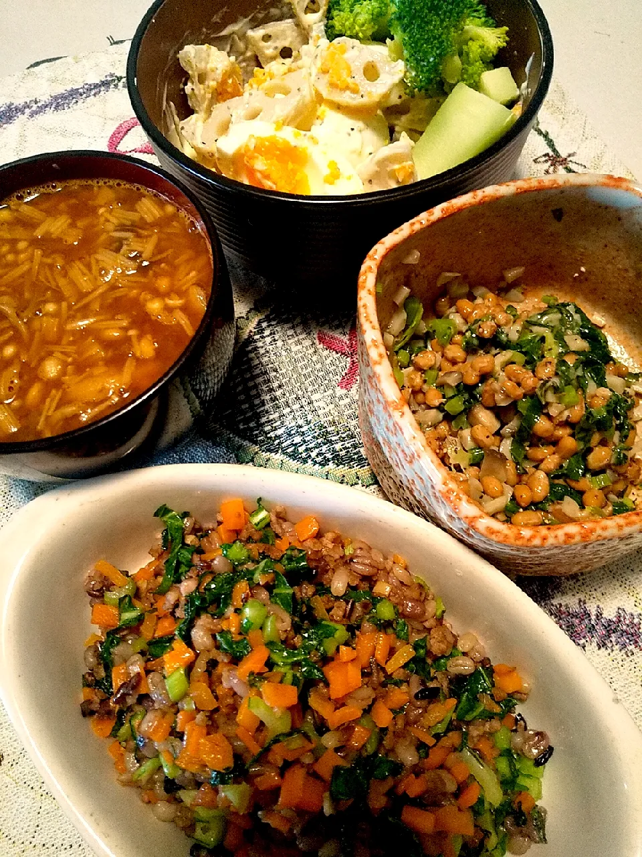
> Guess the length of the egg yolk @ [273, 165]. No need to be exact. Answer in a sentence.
I'd say 25 mm.
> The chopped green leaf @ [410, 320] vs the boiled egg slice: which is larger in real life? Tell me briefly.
Probably the boiled egg slice.
